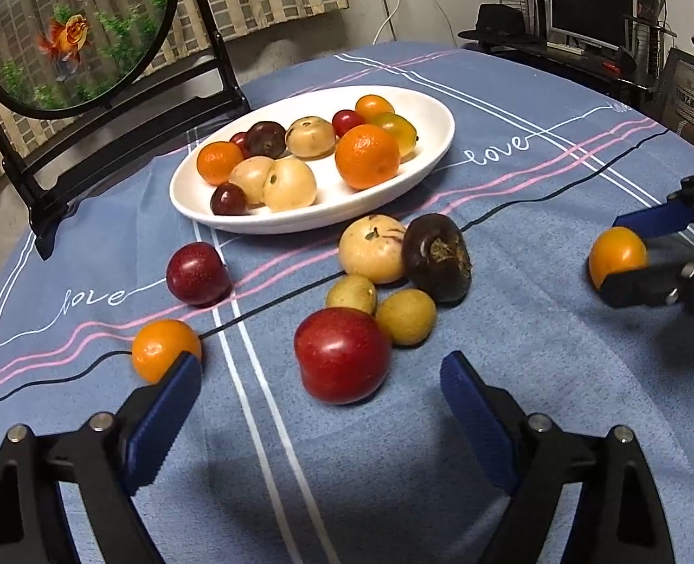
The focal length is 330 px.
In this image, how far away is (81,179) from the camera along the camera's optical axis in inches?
13.50

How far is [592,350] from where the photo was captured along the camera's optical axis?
0.423ft

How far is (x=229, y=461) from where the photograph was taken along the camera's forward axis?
13.0cm

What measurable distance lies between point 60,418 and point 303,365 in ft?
0.586

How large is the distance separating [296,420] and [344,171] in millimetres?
159

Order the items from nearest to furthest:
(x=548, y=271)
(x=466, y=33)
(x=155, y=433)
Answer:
(x=155, y=433), (x=548, y=271), (x=466, y=33)

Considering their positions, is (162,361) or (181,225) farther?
(181,225)

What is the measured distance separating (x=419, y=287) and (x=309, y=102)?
29.2 cm

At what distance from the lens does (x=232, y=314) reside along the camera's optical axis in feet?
0.619

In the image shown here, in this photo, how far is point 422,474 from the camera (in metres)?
0.117

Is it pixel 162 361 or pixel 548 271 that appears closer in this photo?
pixel 162 361

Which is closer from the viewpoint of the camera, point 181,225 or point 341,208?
point 341,208

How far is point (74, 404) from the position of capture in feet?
0.496

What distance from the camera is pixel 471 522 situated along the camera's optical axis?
0.318 feet

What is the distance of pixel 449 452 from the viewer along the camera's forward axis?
121 millimetres

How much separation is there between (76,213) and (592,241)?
569mm

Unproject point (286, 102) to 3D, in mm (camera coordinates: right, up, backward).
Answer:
(-69, 212, -349)

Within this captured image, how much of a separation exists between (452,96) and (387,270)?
0.933ft

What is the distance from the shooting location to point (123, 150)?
0.359 meters

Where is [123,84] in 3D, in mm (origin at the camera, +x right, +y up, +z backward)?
(-286, 254, -304)

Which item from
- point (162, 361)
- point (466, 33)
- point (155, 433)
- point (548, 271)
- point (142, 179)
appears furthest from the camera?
point (466, 33)

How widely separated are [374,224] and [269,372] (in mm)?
96

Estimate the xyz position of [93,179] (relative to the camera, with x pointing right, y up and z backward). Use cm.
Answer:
(-35.5, 14.1, -35.3)
